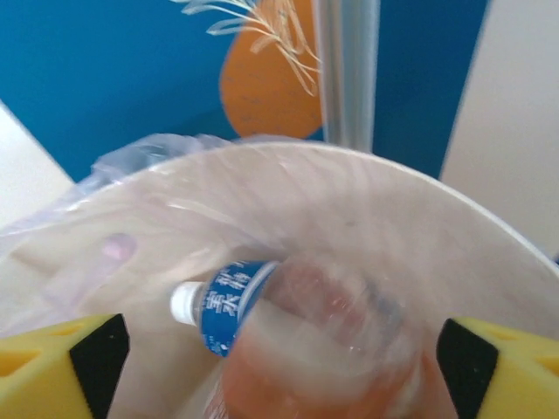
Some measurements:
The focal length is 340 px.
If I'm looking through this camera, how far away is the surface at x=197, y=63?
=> That's 10.9 in.
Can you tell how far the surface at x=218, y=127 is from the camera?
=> The surface at x=218, y=127 sits about 12.8 in away.
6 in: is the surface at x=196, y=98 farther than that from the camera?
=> Yes.
